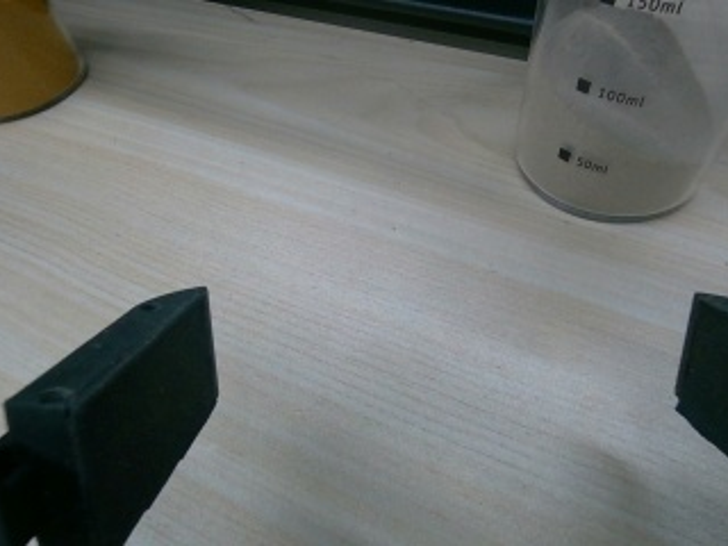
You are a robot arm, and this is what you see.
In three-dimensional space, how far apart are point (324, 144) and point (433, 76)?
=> ~58 millimeters
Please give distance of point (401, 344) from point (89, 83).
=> They're about 189 millimeters apart.
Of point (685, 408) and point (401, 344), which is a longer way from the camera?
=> That's point (401, 344).
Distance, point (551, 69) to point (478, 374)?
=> Best guess: 81 millimeters.
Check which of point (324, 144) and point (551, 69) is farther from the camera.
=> point (324, 144)
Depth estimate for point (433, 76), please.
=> Maybe 200 millimeters.
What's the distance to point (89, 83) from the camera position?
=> Maybe 222 millimeters.
